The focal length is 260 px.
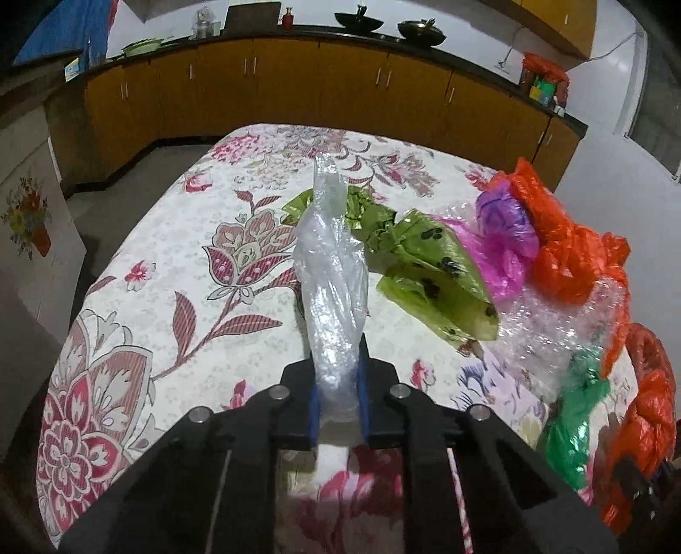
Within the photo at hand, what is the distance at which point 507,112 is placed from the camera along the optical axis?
1130 mm

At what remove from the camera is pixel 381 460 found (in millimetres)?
100

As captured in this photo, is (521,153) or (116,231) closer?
(116,231)

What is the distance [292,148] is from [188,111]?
157.6cm

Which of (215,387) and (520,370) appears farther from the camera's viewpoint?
(520,370)

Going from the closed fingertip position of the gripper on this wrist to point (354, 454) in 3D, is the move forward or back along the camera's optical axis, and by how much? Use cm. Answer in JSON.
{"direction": "back", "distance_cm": 2.9}

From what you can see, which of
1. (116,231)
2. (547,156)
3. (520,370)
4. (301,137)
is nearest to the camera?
(520,370)

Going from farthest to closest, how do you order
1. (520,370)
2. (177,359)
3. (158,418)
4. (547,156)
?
(547,156)
(520,370)
(177,359)
(158,418)

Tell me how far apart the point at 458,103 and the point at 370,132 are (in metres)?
0.578

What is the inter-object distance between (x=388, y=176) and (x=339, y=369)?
24.5cm

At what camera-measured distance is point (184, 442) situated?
5.1 centimetres

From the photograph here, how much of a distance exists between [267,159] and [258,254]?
0.156 metres

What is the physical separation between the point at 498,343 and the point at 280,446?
0.501ft

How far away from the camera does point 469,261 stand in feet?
0.487

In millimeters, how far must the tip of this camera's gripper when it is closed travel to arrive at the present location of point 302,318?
29

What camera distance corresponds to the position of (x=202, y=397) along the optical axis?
10.7 cm

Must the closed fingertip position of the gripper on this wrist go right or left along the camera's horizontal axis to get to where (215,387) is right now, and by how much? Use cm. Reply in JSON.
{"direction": "left", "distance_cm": 6.1}

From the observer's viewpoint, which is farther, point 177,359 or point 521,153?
point 521,153

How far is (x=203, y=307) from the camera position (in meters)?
0.141

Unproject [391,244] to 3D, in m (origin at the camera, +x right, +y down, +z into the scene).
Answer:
(0.033, -0.022, 0.165)

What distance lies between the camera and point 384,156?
315 mm

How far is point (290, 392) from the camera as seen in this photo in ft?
0.254

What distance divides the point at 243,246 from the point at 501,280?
183 millimetres

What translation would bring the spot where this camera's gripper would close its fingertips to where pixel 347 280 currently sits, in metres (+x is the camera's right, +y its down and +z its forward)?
(0.004, -0.034, -0.012)

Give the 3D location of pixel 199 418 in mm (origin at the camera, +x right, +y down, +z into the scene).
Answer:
(-40, 40, 60)

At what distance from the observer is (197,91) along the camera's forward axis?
112.0 centimetres

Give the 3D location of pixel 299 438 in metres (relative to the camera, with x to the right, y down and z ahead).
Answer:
(-0.011, 0.044, 0.062)
